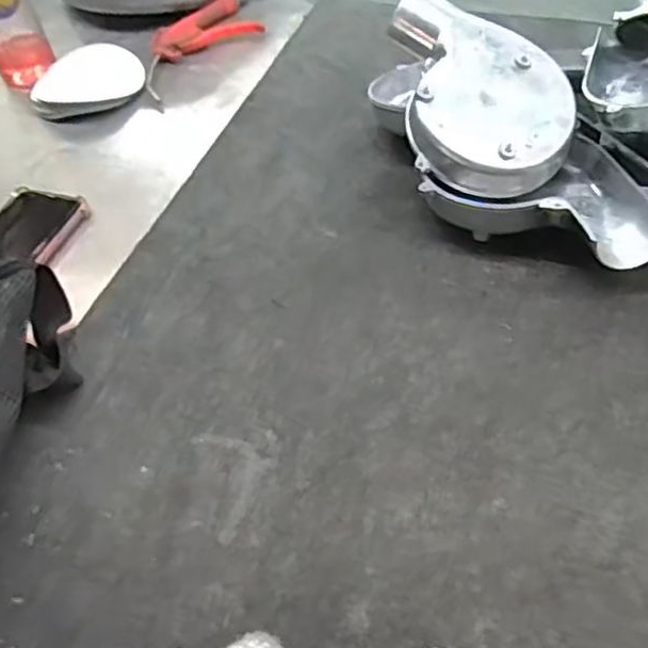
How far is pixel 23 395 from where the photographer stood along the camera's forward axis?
465mm

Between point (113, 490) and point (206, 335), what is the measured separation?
0.441ft

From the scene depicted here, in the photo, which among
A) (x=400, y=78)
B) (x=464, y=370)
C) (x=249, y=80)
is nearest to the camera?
(x=464, y=370)

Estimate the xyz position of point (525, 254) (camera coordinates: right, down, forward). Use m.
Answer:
(0.161, -0.056, 0.531)

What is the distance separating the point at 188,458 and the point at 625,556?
10.95 inches

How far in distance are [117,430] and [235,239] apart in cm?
19.6

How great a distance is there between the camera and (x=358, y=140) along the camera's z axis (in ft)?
2.174

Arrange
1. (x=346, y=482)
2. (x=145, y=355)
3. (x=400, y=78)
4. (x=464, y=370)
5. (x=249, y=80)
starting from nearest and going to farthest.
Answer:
(x=346, y=482) < (x=464, y=370) < (x=145, y=355) < (x=400, y=78) < (x=249, y=80)

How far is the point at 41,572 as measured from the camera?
0.424 meters

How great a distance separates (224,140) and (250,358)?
0.275 metres

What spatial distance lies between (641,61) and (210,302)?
45.5 centimetres

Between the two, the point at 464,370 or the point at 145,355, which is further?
the point at 145,355

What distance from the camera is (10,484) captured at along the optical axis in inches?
17.99

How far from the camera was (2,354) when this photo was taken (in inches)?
18.57

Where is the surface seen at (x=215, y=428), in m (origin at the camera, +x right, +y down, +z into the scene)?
(-0.073, 0.072, 0.468)

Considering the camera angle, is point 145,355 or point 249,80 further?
point 249,80

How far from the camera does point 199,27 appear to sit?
2.694ft

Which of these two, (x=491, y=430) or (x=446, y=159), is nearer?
(x=491, y=430)

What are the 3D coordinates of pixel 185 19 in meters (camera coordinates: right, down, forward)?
(-0.161, -0.360, 0.826)

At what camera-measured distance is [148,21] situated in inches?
36.48

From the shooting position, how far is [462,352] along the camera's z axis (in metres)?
0.478

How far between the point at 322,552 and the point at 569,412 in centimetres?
18.4

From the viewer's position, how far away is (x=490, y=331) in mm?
484
